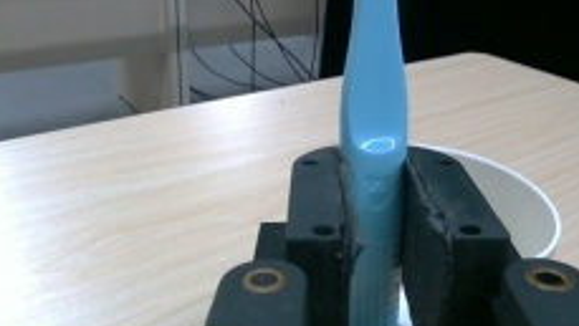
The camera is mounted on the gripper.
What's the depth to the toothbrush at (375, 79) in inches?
3.7 inches.
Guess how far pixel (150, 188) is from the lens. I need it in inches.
13.9 inches.
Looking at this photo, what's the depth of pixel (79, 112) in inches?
82.0 inches.
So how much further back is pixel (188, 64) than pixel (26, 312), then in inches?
56.6 inches.
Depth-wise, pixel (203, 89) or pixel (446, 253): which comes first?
Pixel (446, 253).
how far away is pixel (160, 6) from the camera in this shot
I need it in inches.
61.8 inches.
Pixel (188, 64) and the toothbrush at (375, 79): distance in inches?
65.0 inches.
